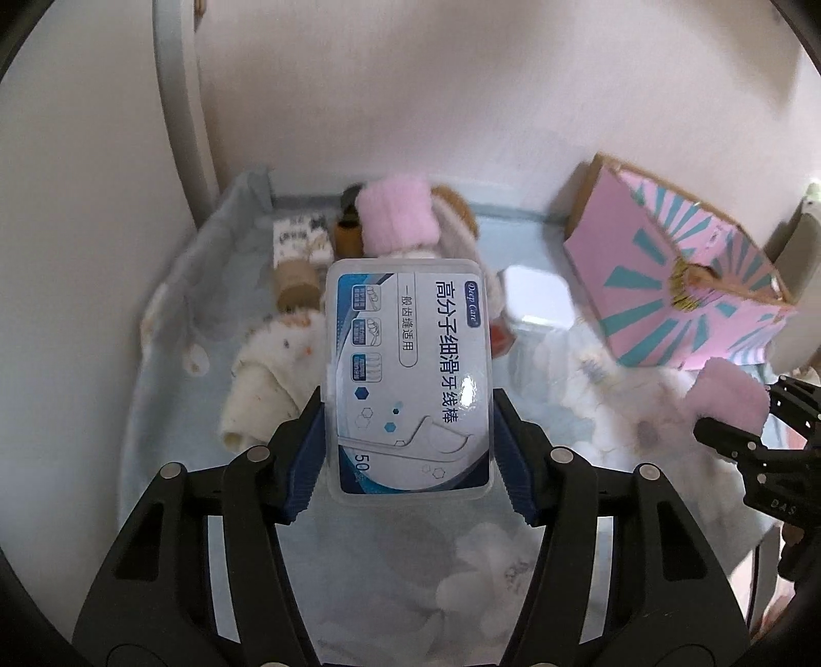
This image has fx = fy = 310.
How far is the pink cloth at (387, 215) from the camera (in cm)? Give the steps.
Physical size ≈ 6.1 cm
Edge pixels: (360, 221), (431, 207)
Size in pixels = sqrt((431 - 360)^2 + (221 - 207)^2) = 72 px
Distance = focal length * physical size / size in pixels = 310 * 6.1 / 72 = 26.3 cm
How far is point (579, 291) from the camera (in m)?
0.282
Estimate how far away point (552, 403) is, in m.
0.205
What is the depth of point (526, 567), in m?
0.142
